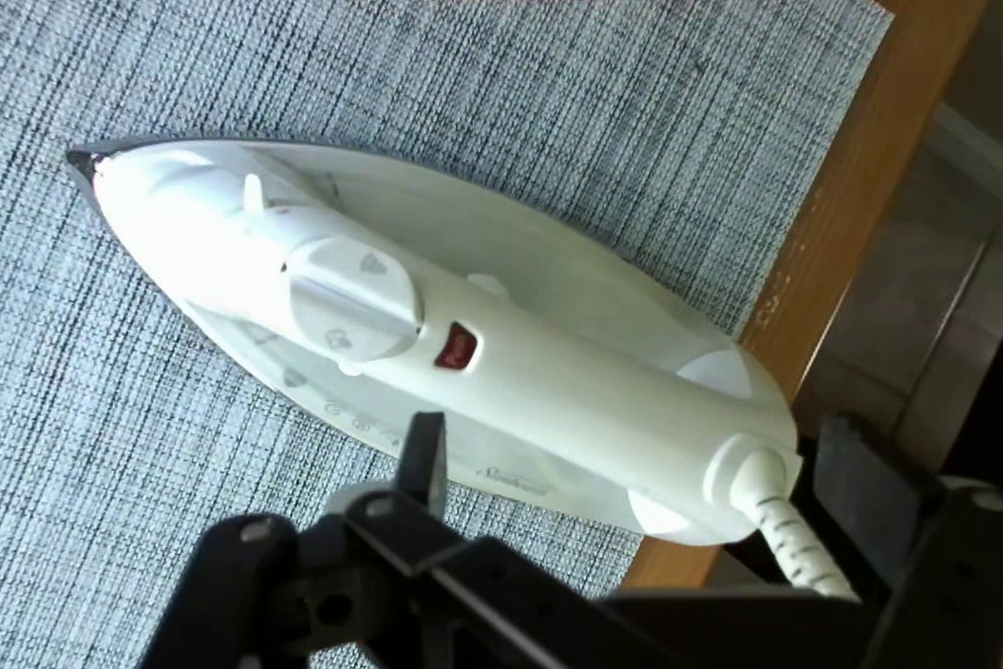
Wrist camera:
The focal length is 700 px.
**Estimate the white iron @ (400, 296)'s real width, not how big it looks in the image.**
Approx. 10.2 centimeters.

